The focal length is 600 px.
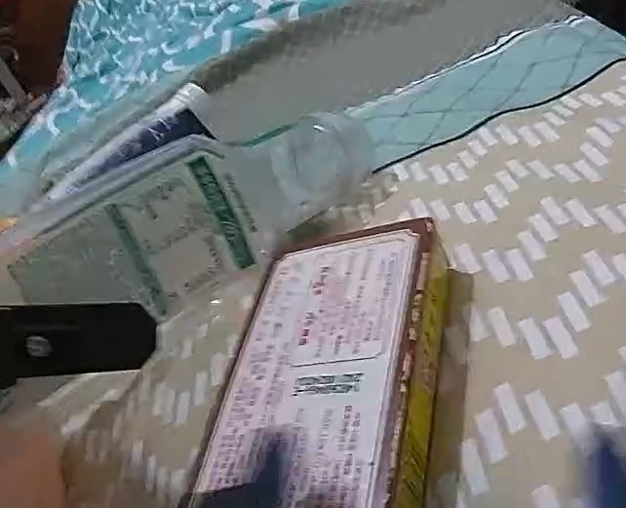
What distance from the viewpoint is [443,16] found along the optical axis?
16.54 inches

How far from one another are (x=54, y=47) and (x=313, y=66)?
83.17 inches

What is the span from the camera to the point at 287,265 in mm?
198

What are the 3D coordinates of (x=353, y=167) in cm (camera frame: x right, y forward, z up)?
(1.8, 27.8, 4.0)

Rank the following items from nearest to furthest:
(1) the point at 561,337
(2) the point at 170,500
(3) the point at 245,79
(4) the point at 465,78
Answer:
1. (1) the point at 561,337
2. (2) the point at 170,500
3. (4) the point at 465,78
4. (3) the point at 245,79

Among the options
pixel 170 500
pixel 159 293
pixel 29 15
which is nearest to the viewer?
pixel 170 500

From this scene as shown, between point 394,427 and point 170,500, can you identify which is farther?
point 170,500

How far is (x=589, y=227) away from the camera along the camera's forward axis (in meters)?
0.181

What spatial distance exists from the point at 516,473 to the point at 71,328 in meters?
0.117

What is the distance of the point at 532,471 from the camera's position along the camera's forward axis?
0.424 feet

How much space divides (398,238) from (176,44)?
0.936 metres

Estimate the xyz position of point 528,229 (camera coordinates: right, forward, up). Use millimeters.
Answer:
(73, 195, 9)

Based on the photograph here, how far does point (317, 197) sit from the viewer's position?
0.258 meters

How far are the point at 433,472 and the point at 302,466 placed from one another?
0.034 m

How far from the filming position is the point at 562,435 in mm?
133

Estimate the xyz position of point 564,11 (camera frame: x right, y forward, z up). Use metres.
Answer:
(0.150, 0.334, 0.156)

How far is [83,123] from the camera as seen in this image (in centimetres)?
63.1

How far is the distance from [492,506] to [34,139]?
39.95 inches

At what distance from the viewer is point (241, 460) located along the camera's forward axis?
0.474 feet

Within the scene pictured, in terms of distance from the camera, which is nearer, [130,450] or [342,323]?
[342,323]

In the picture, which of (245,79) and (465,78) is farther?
(245,79)

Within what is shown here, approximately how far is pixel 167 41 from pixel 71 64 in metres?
0.984

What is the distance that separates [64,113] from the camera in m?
1.014
